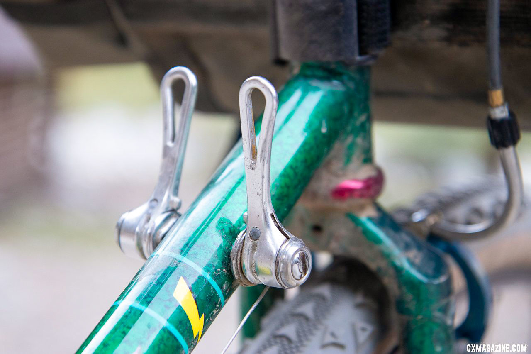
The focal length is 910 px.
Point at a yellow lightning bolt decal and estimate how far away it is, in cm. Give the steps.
Location: (189, 306)
Edges: (179, 279), (200, 338)
Size in the image = √((200 − 179)² + (338 − 279)²) = 63 px
True size ≈ 2.2 cm
Depth = focal length × true size ÷ size in the image = 910 × 2.2 ÷ 63 = 31.8 cm
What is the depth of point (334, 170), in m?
0.41
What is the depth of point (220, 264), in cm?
32.8
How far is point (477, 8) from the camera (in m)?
0.40
